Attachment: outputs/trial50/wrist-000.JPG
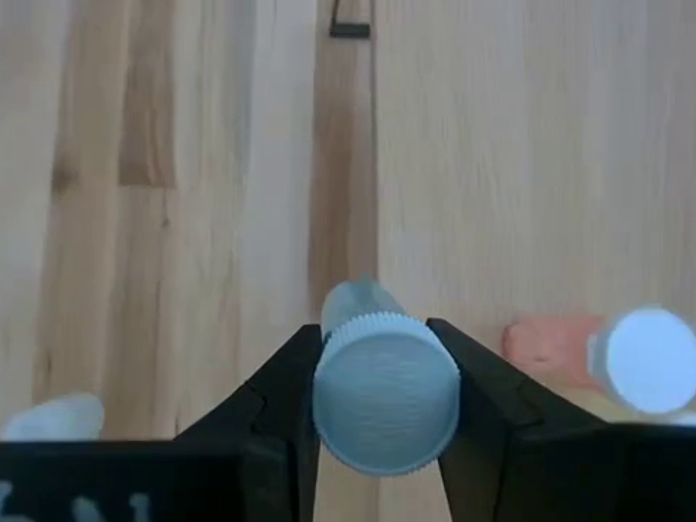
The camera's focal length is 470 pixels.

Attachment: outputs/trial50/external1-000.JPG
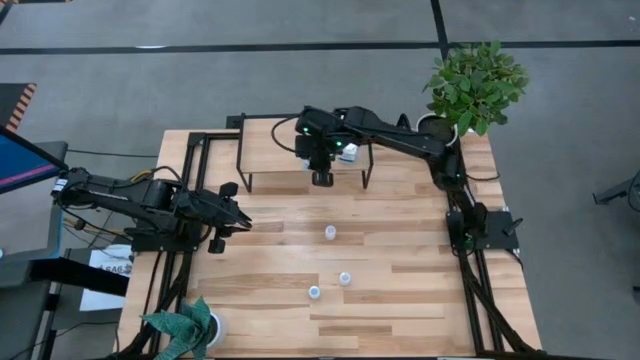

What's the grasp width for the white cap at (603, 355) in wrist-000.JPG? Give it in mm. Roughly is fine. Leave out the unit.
28
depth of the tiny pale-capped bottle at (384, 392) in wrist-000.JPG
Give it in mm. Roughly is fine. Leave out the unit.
79
